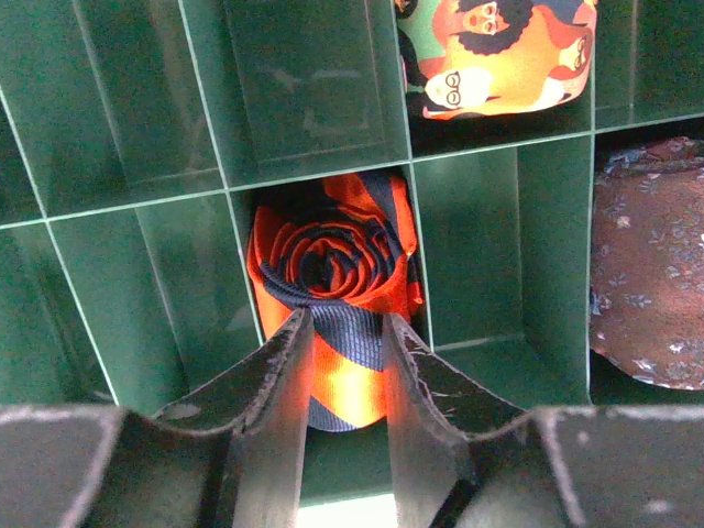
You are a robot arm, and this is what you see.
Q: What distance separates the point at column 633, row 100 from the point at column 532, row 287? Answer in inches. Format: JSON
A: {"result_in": 3.7}
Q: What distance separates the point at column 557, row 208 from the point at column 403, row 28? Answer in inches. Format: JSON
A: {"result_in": 3.7}
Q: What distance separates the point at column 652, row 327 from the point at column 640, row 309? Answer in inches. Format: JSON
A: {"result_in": 0.3}
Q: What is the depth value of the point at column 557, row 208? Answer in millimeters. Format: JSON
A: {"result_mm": 184}
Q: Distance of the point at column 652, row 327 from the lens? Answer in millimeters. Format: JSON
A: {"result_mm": 155}
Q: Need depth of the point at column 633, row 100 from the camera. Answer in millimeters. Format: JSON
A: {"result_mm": 212}
